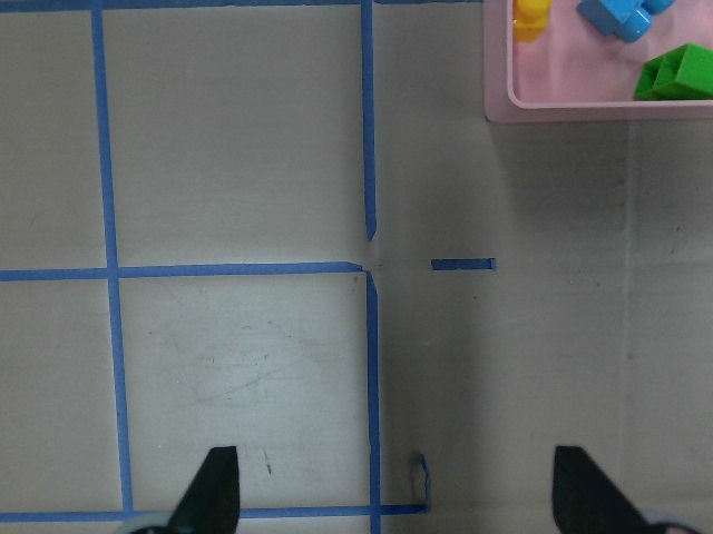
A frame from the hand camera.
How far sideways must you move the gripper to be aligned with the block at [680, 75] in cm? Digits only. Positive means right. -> 23.6
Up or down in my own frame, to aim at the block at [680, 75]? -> up
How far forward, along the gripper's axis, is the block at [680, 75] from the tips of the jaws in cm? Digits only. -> 26.5
